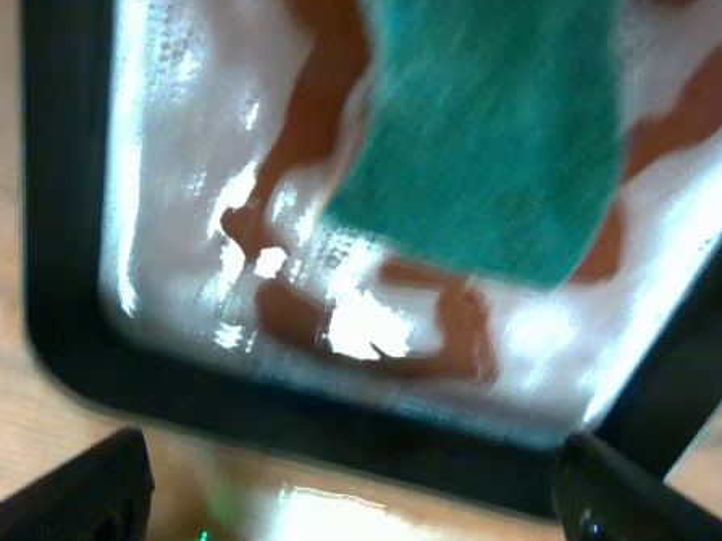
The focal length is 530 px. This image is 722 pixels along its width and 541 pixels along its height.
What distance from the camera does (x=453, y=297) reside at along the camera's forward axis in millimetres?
165

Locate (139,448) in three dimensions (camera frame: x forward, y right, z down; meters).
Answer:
(0.093, -0.040, 0.032)

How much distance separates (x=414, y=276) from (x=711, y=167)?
8.7 centimetres

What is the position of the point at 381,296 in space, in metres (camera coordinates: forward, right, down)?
(0.166, 0.007, 0.008)

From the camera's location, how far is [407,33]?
0.384 ft

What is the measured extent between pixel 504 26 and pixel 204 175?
0.294 ft

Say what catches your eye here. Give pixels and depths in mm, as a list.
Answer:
- green sponge (495,130): 120 mm

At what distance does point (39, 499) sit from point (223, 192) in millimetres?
103

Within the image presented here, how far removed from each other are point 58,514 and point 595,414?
16.6cm

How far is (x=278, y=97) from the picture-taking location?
141mm

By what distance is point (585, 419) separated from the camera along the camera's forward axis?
0.182 meters

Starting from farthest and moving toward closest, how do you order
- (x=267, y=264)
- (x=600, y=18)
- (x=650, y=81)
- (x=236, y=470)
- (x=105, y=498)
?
(x=236, y=470)
(x=267, y=264)
(x=650, y=81)
(x=600, y=18)
(x=105, y=498)

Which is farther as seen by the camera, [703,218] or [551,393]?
[551,393]

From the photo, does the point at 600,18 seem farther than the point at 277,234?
No

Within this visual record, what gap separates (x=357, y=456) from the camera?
0.164 m

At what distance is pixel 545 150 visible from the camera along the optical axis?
12.2cm

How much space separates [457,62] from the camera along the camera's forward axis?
0.116m

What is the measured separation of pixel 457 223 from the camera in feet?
0.425
